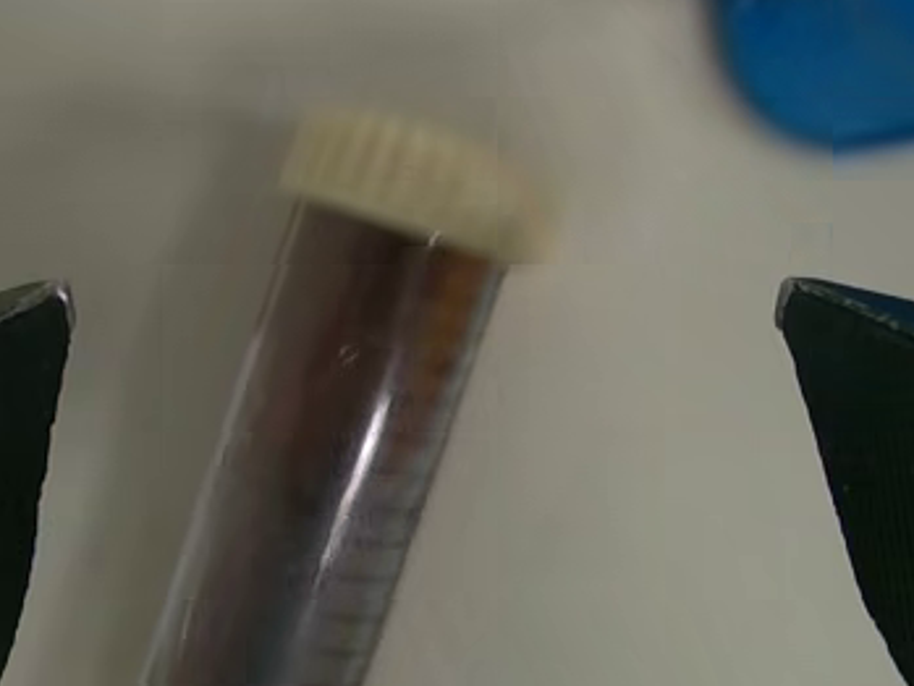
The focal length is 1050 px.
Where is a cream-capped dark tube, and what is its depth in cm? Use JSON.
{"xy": [415, 221], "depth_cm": 12.8}
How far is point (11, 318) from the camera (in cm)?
8.6
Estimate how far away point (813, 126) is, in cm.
14.4
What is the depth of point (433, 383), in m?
0.131
